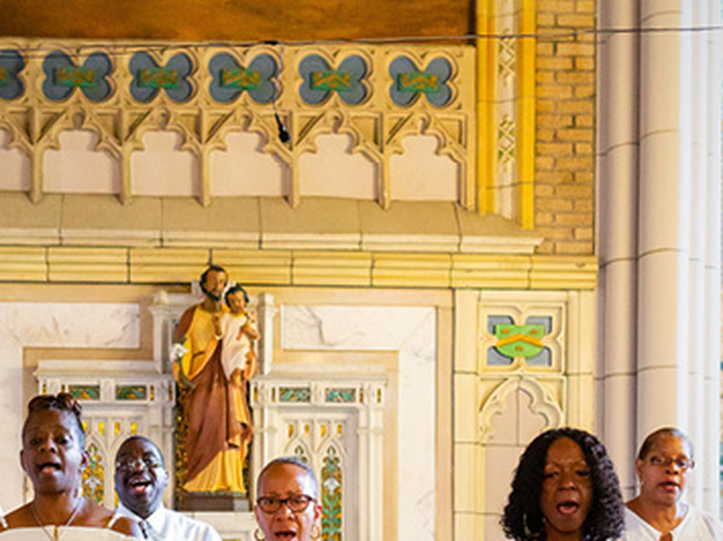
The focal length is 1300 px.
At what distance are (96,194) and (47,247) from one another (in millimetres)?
407

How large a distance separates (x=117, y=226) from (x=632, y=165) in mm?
2706

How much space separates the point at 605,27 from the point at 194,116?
223 cm

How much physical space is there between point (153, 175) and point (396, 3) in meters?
1.61

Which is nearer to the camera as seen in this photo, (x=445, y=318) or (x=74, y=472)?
(x=74, y=472)

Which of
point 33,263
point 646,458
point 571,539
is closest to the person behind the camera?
point 571,539

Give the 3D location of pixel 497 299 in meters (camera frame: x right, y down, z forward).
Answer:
(0.71, 0.16, 6.91)

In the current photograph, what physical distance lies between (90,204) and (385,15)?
6.20ft

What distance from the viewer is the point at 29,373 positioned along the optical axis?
6.62 m

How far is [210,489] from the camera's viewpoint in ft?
21.0

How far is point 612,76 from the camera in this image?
23.0 ft

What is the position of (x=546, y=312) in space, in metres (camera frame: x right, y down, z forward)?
(0.97, 0.23, 6.93)

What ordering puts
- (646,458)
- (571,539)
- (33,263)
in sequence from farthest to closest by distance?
(33,263) → (646,458) → (571,539)

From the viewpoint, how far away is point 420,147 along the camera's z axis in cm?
707

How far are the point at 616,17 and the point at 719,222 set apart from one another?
1.22 meters

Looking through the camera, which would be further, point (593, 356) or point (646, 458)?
point (593, 356)

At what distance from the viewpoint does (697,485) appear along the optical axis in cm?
652

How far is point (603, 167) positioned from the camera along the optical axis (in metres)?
7.01

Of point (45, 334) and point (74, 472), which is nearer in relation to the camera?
point (74, 472)

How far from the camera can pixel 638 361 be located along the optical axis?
6.77m

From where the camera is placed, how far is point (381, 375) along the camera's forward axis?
6781 millimetres

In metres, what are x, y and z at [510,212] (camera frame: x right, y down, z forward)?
(0.79, -0.31, 7.04)

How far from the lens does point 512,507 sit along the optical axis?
318 centimetres
